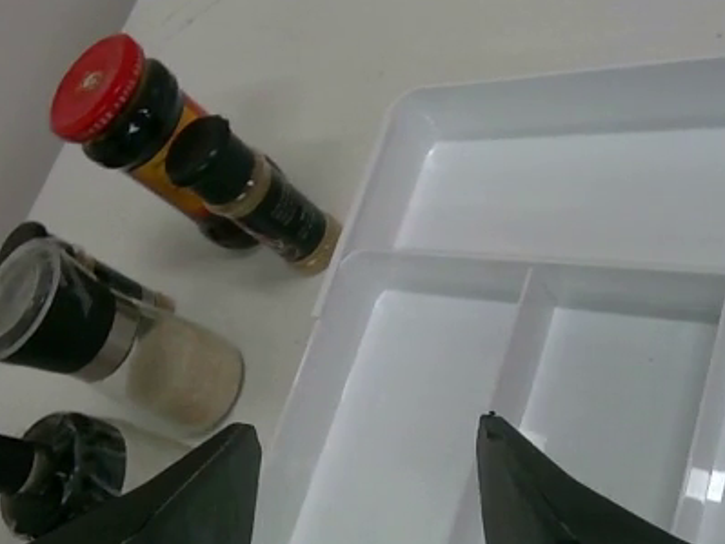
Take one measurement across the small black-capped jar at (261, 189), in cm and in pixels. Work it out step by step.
Actual size ≈ 3.5 cm
Edges: (235, 219), (279, 170)
Apparent size = √((279 − 235)² + (219 − 170)²) = 66 px
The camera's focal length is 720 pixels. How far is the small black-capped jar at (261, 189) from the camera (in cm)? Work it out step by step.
Depth = focal length × actual size / apparent size = 720 × 3.5 / 66 = 38.2 cm
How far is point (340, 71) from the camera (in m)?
0.489
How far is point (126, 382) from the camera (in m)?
0.374
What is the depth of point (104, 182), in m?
0.611
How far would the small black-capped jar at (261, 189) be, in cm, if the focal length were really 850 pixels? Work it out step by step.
Depth = focal length × actual size / apparent size = 850 × 3.5 / 66 = 45.1 cm
